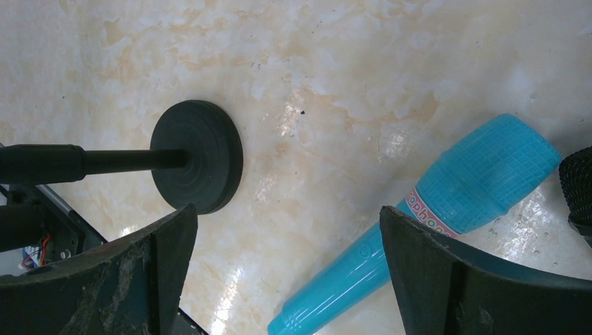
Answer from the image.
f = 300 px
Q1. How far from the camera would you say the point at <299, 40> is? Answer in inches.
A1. I'd say 9.4 inches.

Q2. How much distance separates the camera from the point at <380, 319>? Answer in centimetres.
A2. I'd estimate 22.4 centimetres.

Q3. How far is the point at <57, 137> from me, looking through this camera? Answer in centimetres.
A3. Looks like 41.8 centimetres.

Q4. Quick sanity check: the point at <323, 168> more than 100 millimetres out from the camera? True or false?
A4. True

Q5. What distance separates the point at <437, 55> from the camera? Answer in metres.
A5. Roughly 0.194 metres from the viewpoint.

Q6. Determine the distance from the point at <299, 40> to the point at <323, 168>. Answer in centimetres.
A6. Best guess: 10.3 centimetres.

